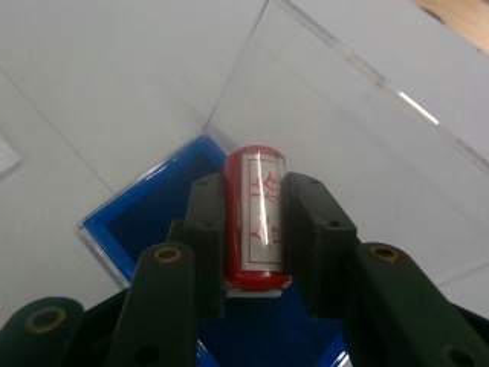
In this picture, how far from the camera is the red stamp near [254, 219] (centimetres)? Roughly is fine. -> About 9cm.
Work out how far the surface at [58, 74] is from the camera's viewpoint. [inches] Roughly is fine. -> About 8in.
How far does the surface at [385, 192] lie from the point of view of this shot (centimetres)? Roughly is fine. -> About 22cm.
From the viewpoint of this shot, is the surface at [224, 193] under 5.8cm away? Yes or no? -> No.
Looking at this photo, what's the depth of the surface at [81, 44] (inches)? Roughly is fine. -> About 9in.
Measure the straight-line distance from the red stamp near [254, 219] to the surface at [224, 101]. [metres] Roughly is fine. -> About 0.15m.
